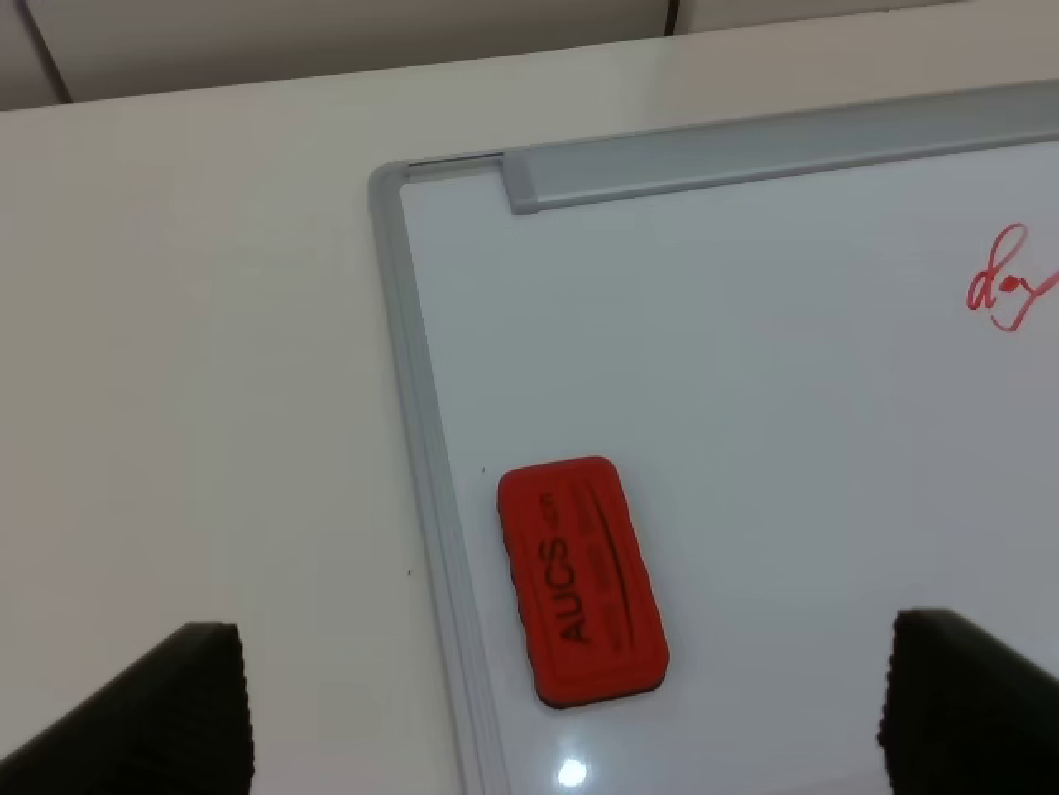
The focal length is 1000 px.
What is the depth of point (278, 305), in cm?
53.5
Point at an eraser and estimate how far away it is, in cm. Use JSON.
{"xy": [598, 646], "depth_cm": 42.0}
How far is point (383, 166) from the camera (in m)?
0.58
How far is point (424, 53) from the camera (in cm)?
67.7
